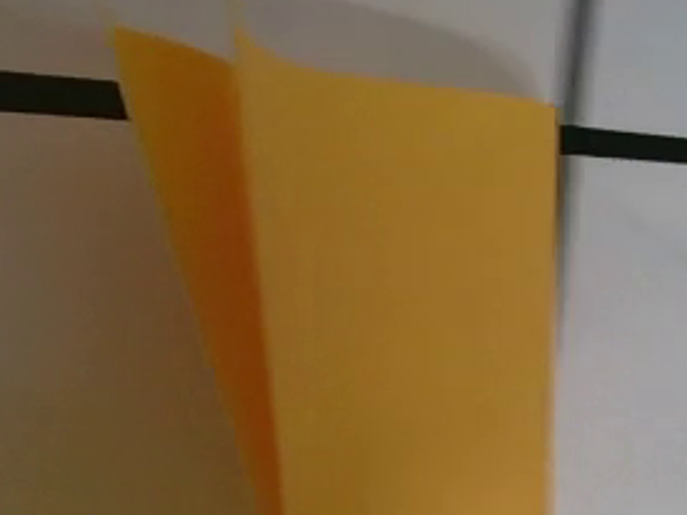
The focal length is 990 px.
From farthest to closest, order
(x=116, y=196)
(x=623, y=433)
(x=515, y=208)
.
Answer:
(x=623, y=433) > (x=515, y=208) > (x=116, y=196)

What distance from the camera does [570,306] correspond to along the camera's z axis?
145mm

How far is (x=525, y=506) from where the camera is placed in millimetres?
143

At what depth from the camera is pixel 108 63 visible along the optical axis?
102 millimetres

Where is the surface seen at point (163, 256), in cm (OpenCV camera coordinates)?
(-2.0, 0.0, 10.9)

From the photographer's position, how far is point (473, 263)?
13.0cm

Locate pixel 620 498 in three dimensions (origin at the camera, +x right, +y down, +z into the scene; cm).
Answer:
(4.4, 3.8, 15.8)

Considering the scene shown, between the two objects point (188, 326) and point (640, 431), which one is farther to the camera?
point (640, 431)

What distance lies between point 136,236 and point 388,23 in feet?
0.133

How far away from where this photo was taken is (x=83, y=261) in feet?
0.341

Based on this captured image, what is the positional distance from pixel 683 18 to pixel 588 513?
0.076 m

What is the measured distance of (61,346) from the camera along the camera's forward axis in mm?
104

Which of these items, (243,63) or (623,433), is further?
(623,433)

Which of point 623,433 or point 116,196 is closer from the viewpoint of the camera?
point 116,196

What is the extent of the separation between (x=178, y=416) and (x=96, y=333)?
0.048 feet

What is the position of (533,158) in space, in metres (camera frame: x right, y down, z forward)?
(0.025, -0.013, 0.133)

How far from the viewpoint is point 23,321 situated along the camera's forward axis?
3.98 inches

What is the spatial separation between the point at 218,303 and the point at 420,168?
30mm

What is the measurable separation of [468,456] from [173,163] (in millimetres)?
58

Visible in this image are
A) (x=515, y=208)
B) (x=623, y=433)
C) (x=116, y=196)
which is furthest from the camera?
(x=623, y=433)

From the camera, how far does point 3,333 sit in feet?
0.329

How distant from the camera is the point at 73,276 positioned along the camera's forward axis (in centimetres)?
10.4

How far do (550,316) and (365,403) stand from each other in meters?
0.033
